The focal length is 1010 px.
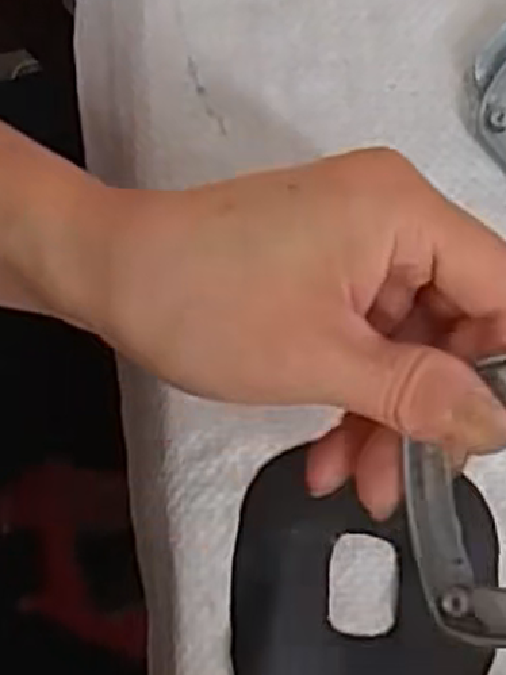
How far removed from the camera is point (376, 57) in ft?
1.055

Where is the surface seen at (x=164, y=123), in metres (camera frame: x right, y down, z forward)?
(-0.029, -0.070, 0.326)

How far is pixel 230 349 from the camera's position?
228 millimetres

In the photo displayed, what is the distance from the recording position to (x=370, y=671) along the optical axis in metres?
0.299

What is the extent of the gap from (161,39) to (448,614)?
20.1 centimetres

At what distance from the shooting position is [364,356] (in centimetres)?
22.9

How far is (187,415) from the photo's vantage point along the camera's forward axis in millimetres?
309

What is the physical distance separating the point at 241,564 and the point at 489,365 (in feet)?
0.352

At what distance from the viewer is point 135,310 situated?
232 mm

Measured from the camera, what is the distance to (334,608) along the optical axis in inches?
11.89

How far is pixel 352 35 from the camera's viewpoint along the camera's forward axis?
32.1 centimetres

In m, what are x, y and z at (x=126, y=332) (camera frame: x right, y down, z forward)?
(-0.029, -0.002, 0.236)

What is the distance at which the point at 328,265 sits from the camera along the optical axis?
0.750ft

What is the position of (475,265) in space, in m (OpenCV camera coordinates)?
(0.051, -0.017, 0.231)
